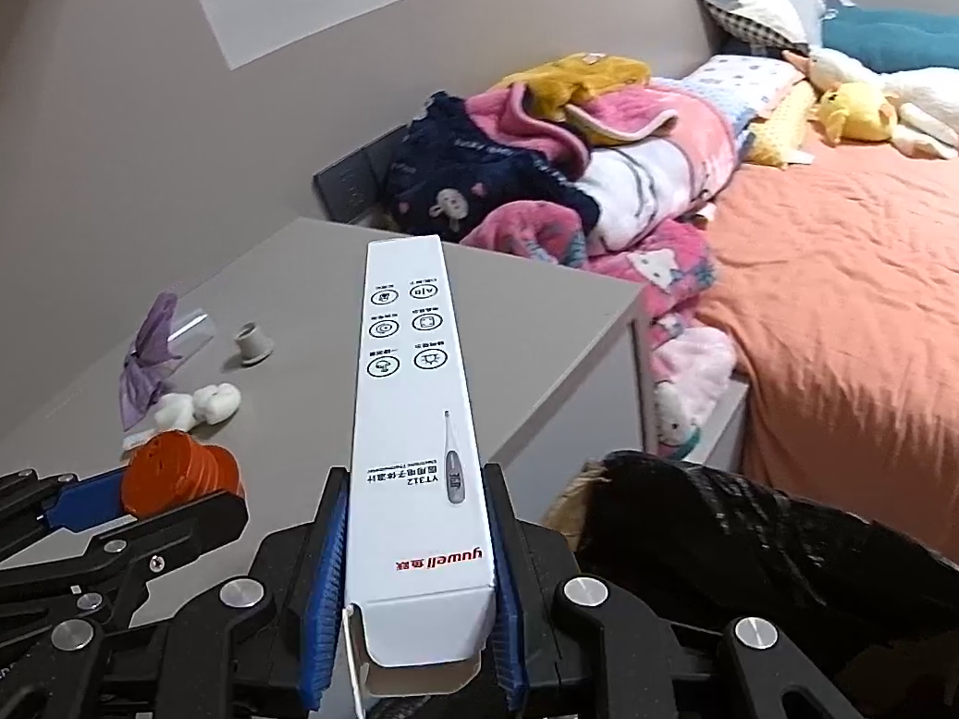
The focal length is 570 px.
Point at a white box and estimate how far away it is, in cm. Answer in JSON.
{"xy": [416, 571], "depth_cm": 8.9}
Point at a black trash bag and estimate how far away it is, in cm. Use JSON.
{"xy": [709, 546], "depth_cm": 34.5}
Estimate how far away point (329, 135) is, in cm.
72.7
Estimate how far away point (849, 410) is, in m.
0.561
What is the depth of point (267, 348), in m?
0.473
